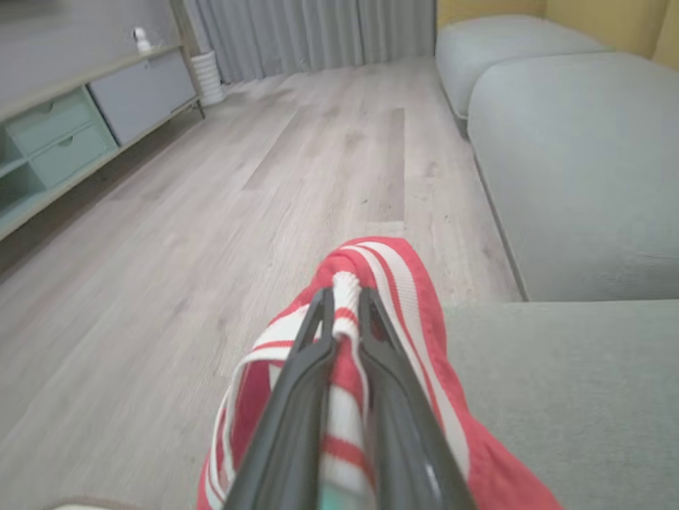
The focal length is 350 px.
Input: which is deeper the spot at pixel 262,261 or the spot at pixel 632,472
Output: The farther one is the spot at pixel 262,261.
Input: What's the range from the camera to the spot at pixel 357,199? Roughly is fine.
Output: About 1.36 m from the camera.
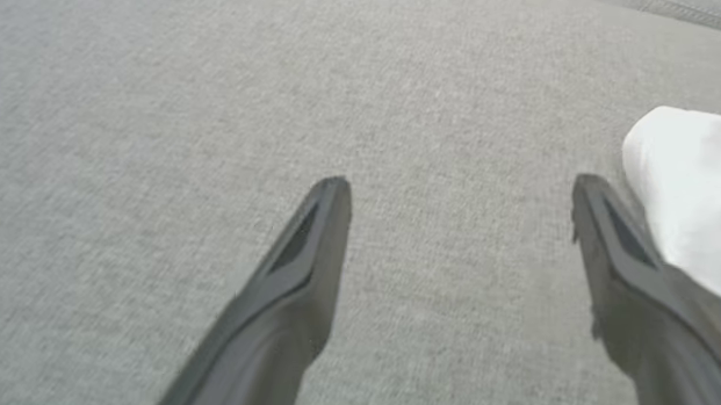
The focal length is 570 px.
Input: which is deeper the spot at pixel 230,205 or the spot at pixel 69,392
Output: The farther one is the spot at pixel 230,205.
Input: What's the range from the camera to the spot at pixel 615,331? Roughly is fine.
Output: About 0.08 m from the camera.
